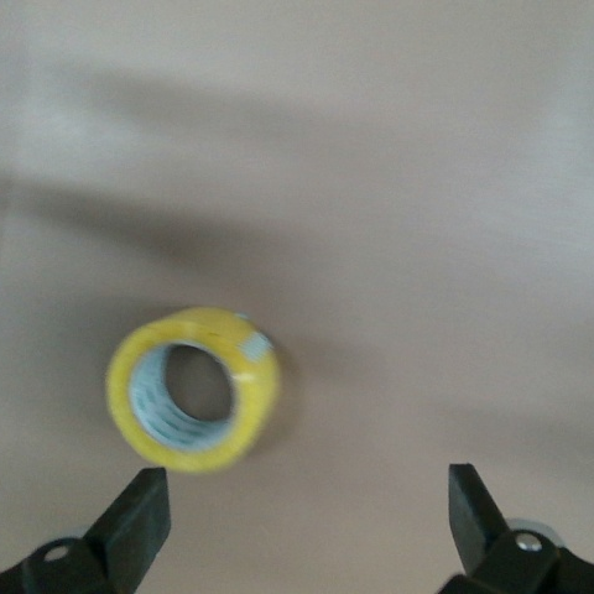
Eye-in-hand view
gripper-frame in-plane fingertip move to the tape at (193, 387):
left 0.103m and down 0.034m
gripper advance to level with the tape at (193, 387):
0.207m
